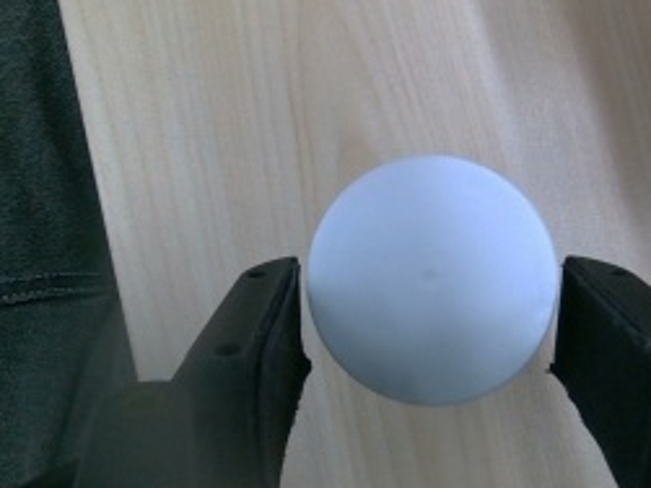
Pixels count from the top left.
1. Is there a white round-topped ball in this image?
Yes
